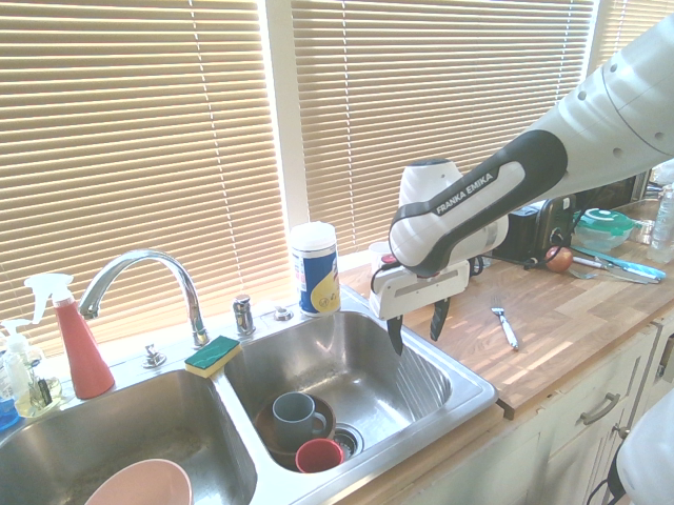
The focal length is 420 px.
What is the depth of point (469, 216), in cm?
47.7
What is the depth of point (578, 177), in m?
0.409
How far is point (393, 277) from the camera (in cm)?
68.3
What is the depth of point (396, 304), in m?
0.703
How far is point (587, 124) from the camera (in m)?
0.391
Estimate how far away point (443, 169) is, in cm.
61.9
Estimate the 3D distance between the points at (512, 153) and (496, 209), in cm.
6.1
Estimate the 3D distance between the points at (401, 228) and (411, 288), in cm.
19.1
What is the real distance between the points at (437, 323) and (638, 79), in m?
0.520
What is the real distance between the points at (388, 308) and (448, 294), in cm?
13.3
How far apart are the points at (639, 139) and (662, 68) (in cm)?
5.8
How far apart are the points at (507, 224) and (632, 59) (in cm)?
26.1
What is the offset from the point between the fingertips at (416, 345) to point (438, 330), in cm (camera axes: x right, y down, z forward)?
4.2, -2.8, -0.1
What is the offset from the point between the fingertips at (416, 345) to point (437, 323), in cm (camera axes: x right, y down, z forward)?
3.9, -4.3, -0.6
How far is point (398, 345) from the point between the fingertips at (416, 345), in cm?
5.8
